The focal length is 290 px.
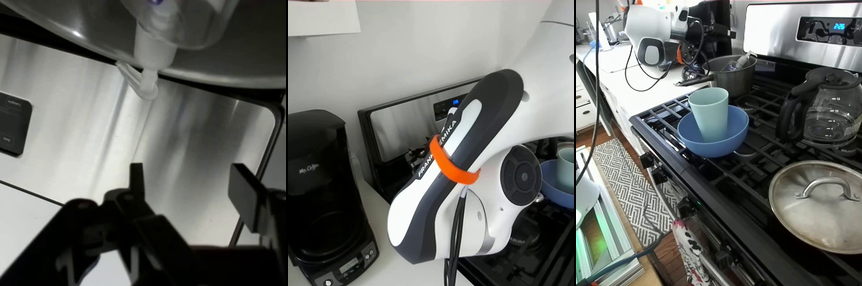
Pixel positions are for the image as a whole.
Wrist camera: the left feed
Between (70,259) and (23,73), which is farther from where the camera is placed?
(23,73)

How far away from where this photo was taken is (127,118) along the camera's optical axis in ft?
0.973

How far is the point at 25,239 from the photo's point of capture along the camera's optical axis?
0.347 m

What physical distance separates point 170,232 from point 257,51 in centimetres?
12.8

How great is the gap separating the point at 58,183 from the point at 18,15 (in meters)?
0.185

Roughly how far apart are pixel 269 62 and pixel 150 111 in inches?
5.50

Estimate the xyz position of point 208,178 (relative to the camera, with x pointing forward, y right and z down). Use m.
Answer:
(0.287, 0.064, 0.035)

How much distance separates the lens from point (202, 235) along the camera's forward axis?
29.4cm

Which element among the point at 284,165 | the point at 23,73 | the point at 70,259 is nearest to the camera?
the point at 70,259

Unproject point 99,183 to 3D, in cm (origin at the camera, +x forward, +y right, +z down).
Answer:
(31.2, -4.7, 4.3)

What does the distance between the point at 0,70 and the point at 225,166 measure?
0.855 ft

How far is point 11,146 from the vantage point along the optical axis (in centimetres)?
32.8

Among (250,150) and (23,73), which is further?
(23,73)

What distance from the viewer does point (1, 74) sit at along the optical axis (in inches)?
12.51

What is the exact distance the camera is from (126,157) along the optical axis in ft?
0.992

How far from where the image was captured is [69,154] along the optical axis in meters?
0.315

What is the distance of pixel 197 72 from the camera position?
19.2 centimetres
